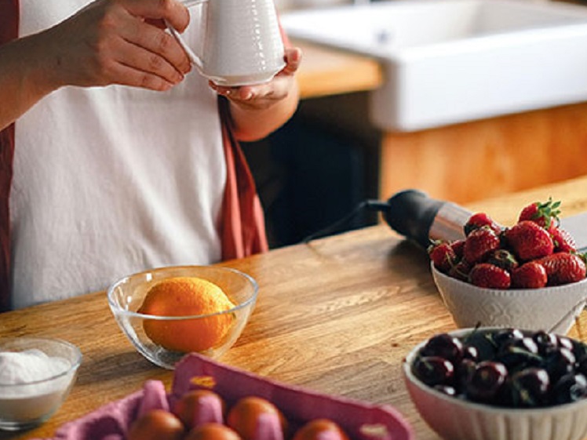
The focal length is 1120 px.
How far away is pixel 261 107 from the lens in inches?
57.5

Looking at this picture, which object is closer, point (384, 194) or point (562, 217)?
point (562, 217)

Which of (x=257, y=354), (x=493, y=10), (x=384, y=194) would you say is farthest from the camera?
(x=493, y=10)

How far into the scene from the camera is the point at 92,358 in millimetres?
1165

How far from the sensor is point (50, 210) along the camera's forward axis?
1426 millimetres

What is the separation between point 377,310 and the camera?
129 cm

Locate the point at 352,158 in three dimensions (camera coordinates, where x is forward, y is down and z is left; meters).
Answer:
(2.67, -0.15, -0.14)

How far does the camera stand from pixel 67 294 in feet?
4.73

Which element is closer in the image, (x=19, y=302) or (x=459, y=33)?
(x=19, y=302)

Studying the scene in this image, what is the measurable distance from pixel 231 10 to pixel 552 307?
0.46 meters

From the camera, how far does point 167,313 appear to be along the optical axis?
3.64 ft

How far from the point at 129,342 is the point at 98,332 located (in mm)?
49

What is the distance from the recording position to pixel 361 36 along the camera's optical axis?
3121 mm

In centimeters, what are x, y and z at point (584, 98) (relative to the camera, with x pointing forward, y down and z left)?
(280, -30, -72)

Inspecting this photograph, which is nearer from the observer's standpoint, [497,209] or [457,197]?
[497,209]

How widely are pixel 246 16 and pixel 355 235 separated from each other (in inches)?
17.1

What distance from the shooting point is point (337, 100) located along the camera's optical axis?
270 cm

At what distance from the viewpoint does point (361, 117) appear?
263 centimetres

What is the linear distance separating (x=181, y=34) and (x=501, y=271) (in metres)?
0.57

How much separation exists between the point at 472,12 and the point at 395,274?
203 cm

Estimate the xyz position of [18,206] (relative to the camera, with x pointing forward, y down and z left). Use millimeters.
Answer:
(1418, -17, 352)

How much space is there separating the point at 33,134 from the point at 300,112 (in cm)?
151

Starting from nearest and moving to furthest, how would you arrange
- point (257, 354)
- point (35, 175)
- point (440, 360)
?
point (440, 360) < point (257, 354) < point (35, 175)
